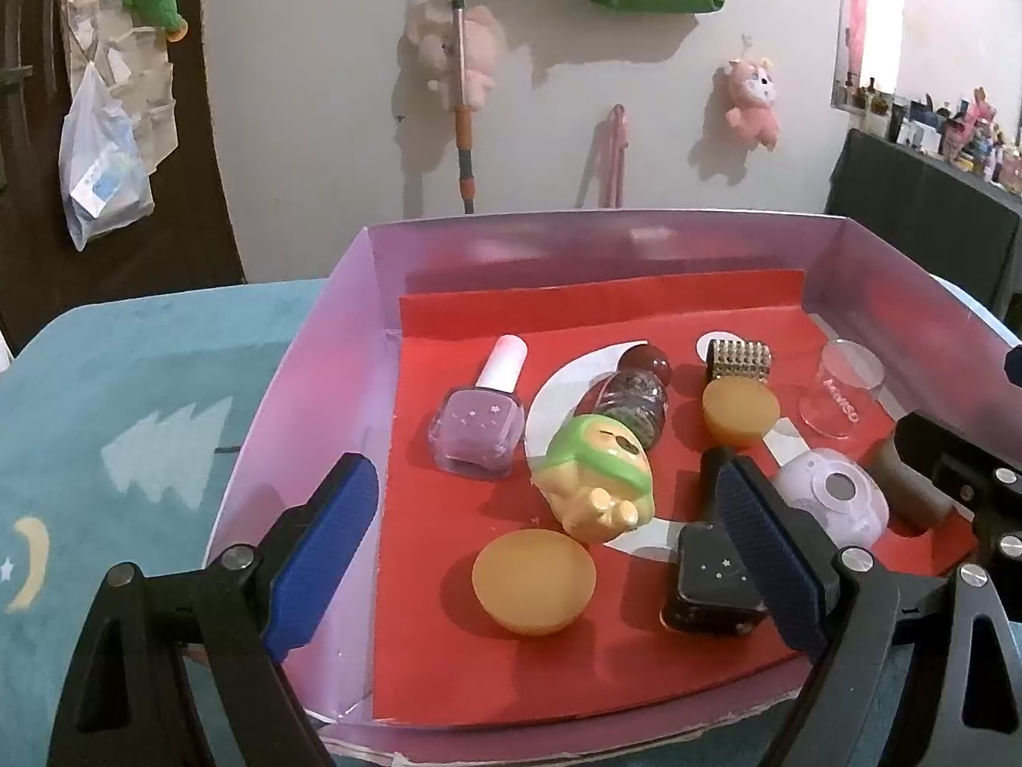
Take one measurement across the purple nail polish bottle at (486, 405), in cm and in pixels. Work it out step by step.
True size ≈ 3.4 cm
Opposite edges: (448, 393), (524, 417)
Apparent size = √((524 - 448)² + (417 - 393)²) = 80 px
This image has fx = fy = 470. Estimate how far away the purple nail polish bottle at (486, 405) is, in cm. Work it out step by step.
Distance from the camera = focal length × true size / apparent size = 470 × 3.4 / 80 = 20.0 cm
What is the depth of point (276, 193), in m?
1.066
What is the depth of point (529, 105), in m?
1.045
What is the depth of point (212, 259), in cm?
99.5
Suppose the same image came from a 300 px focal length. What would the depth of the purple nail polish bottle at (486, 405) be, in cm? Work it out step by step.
Distance from the camera = focal length × true size / apparent size = 300 × 3.4 / 80 = 12.8 cm
